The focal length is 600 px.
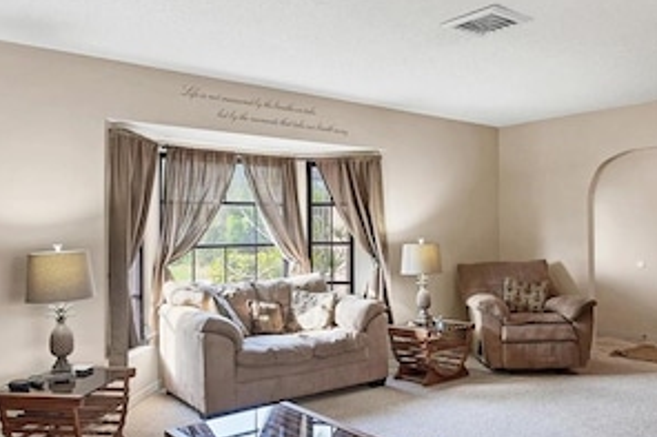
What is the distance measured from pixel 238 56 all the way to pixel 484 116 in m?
3.10

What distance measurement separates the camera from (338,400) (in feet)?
15.0

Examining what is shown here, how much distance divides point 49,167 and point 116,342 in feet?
4.31

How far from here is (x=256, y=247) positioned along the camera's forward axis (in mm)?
5638

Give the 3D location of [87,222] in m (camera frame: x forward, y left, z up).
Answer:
(4.03, 1.63, -0.03)

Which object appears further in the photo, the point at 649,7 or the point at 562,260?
the point at 562,260

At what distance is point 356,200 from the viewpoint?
19.0 ft

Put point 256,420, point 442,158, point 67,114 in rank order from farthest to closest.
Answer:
point 442,158, point 67,114, point 256,420

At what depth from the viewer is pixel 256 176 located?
5525 mm

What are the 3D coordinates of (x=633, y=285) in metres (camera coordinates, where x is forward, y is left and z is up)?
(6.87, -3.43, -0.76)

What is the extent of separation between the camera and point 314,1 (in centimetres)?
309

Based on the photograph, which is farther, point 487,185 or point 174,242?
point 487,185

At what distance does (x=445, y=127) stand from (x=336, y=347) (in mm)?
2836

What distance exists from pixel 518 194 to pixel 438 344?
2.42 meters

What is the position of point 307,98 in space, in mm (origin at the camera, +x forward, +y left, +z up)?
(5191, 187, 1022)

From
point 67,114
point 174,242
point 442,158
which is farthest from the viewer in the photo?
point 442,158

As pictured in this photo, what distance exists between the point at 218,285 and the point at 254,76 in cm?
179

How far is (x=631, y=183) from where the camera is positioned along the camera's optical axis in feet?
22.7

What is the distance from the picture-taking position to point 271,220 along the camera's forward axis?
18.3 ft

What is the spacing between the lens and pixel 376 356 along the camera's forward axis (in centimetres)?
491

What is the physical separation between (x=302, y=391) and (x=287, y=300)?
87 centimetres

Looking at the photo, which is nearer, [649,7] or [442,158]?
[649,7]

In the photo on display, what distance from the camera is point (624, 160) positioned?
6.88 m
